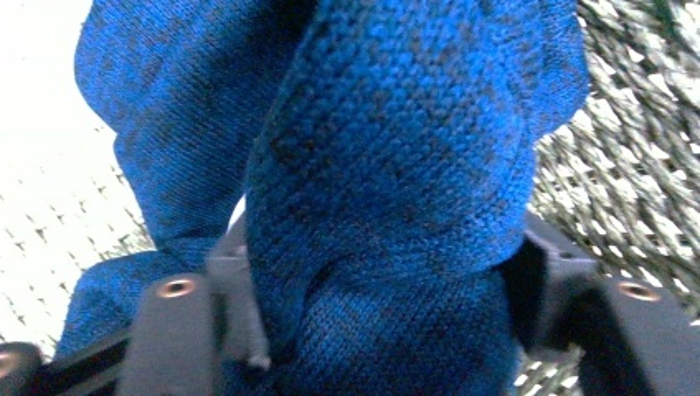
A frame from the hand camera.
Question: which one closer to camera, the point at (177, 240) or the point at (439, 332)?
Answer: point at (439, 332)

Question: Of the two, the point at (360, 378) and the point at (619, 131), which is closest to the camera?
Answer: point at (360, 378)

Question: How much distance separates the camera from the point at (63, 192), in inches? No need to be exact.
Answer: 7

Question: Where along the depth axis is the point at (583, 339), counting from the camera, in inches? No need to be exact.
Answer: 3

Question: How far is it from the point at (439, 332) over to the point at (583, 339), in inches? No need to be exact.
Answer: 1

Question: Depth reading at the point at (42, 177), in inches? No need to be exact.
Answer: 7

